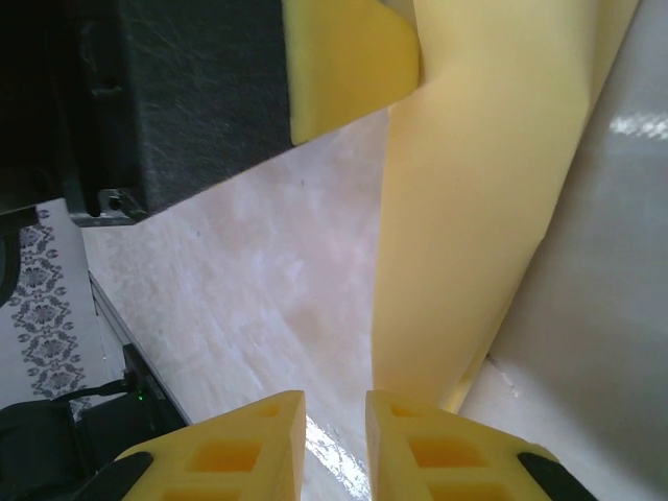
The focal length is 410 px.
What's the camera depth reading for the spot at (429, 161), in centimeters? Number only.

9.8

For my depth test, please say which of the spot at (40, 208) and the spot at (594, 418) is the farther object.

spot at (40, 208)

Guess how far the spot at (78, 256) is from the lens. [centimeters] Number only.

58.0

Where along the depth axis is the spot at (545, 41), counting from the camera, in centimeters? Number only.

7.7

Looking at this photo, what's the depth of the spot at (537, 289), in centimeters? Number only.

9.1

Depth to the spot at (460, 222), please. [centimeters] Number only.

9.5

